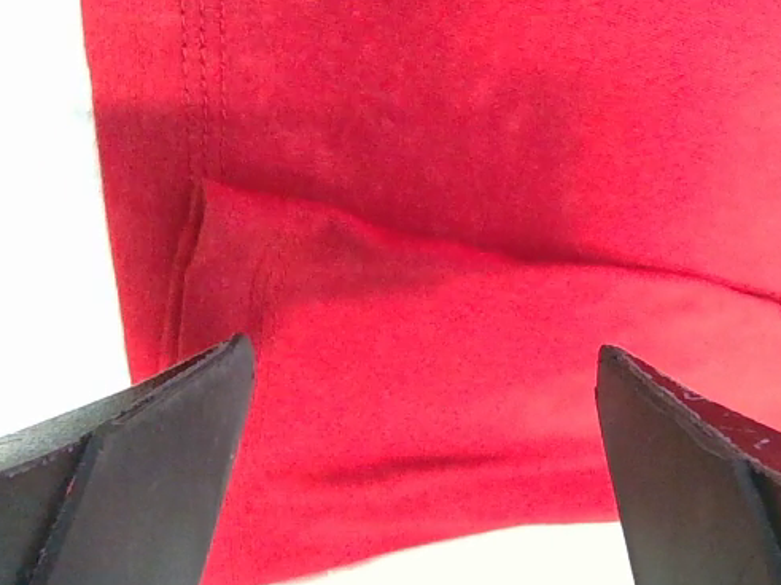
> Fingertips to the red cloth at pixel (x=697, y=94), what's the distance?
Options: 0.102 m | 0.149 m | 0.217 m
0.102 m
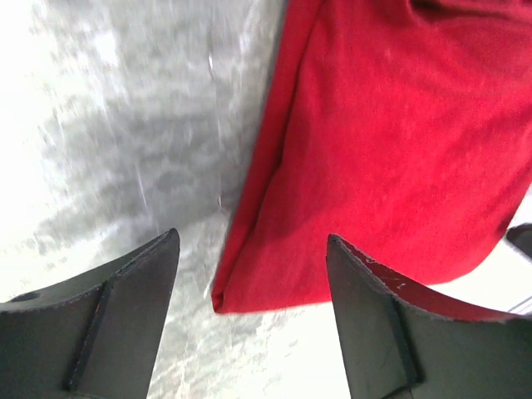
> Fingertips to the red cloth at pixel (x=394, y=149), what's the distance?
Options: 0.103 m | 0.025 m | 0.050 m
0.103 m
